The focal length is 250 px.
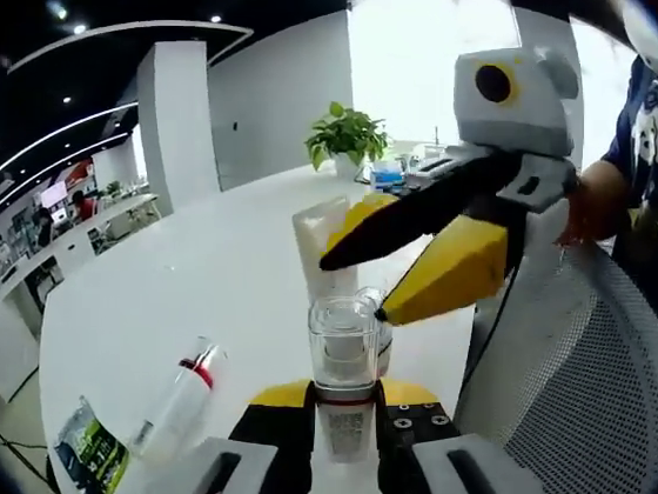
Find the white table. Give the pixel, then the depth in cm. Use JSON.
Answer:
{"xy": [186, 287], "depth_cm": 41.9}

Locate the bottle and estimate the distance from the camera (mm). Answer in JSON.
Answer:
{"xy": [346, 375], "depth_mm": 94}

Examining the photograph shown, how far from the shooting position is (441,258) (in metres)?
0.068

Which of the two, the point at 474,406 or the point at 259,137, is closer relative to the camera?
the point at 474,406

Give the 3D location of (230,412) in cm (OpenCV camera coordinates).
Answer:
(-10.3, 16.5, 19.7)

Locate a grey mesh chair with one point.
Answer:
(585, 393)

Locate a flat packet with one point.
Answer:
(89, 464)

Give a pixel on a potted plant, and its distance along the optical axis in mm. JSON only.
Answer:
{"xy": [348, 134], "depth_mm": 1009}

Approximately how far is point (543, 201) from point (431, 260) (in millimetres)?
57

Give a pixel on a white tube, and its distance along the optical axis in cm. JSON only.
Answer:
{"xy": [311, 235], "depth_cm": 14.0}

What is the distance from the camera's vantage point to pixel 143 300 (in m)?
0.387

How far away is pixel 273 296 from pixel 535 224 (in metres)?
0.357

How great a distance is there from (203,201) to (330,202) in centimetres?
111.9

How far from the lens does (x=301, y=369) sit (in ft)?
0.813

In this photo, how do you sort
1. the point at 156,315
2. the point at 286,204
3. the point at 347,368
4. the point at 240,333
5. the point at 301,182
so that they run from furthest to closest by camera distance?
the point at 301,182 → the point at 286,204 → the point at 156,315 → the point at 240,333 → the point at 347,368

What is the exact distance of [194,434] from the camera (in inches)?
6.64

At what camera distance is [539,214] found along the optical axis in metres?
0.067

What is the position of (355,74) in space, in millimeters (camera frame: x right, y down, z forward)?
(242, -1729, 2038)

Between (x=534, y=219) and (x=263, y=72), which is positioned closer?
(x=534, y=219)

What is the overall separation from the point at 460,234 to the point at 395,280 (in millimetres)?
326

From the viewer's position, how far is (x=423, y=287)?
6.5 centimetres

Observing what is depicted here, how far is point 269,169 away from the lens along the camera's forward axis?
2.951m

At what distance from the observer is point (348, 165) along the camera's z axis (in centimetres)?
110.7
